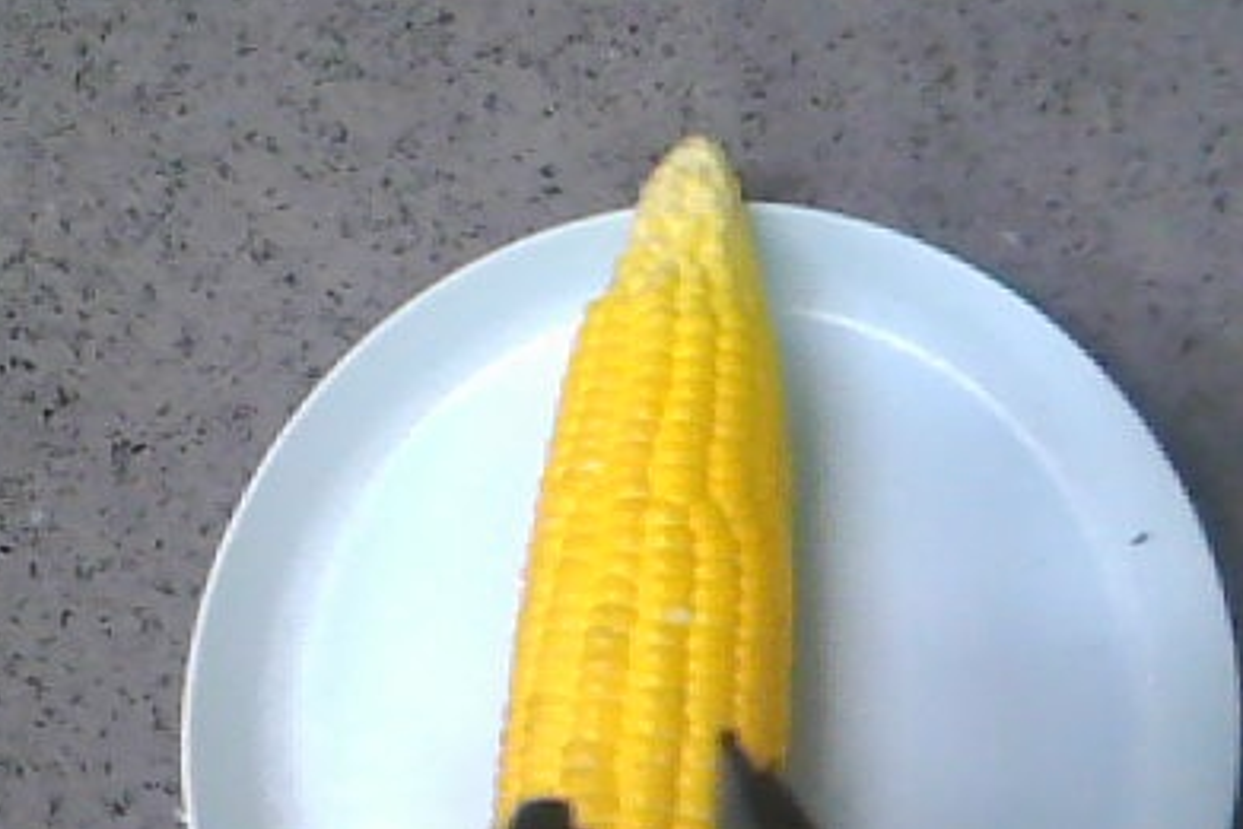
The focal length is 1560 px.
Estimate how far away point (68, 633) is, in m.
0.316
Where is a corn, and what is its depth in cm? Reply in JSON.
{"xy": [656, 614], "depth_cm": 24.6}
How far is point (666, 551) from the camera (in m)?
0.247
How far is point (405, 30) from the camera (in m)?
0.334
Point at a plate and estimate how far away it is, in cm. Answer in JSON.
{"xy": [1015, 684], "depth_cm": 27.3}
